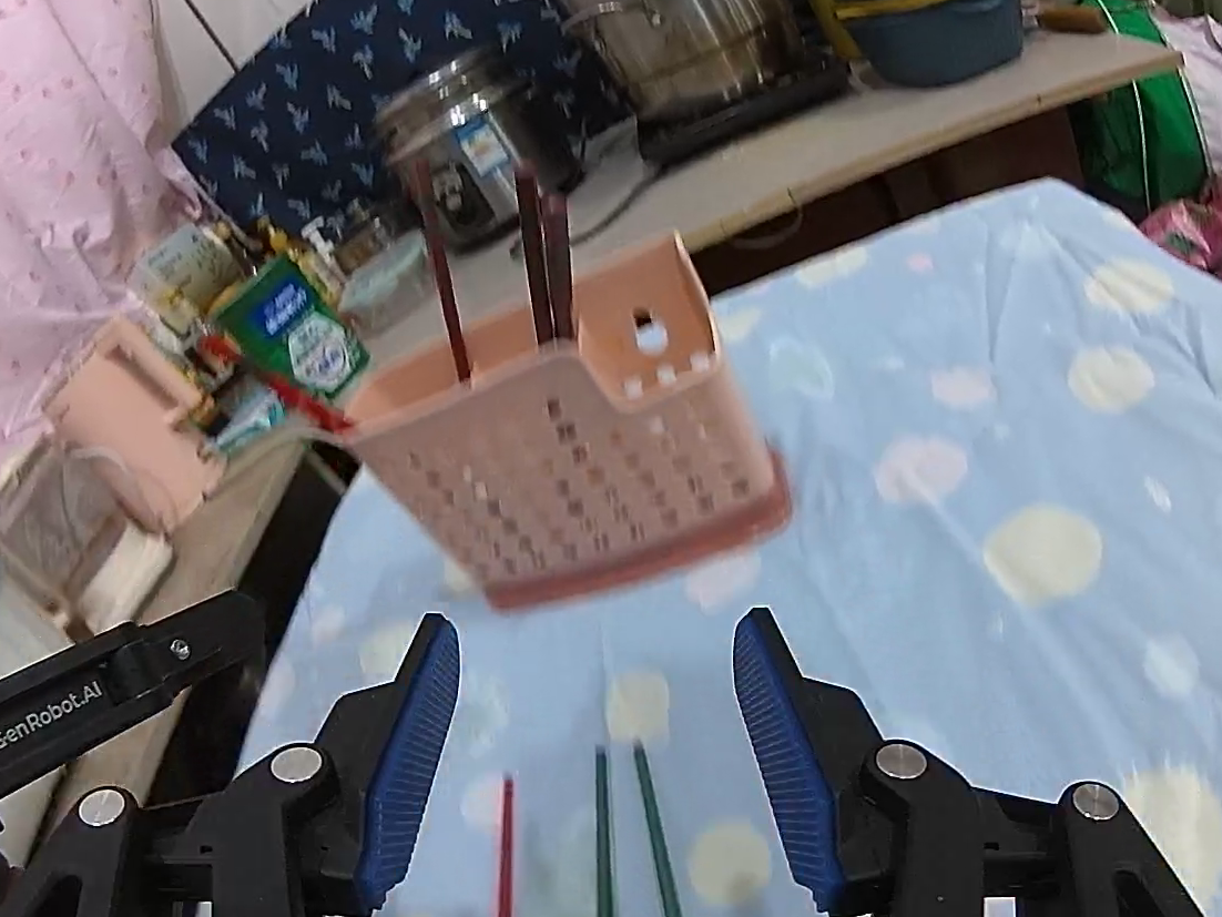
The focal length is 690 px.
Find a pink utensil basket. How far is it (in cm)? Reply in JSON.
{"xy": [606, 458], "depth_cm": 31.7}
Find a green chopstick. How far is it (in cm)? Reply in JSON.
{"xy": [606, 858], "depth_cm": 25.4}
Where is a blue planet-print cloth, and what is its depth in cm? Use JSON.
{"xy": [1087, 533], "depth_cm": 23.9}
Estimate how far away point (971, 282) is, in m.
0.40
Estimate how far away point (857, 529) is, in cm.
31.2
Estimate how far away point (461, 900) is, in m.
0.27
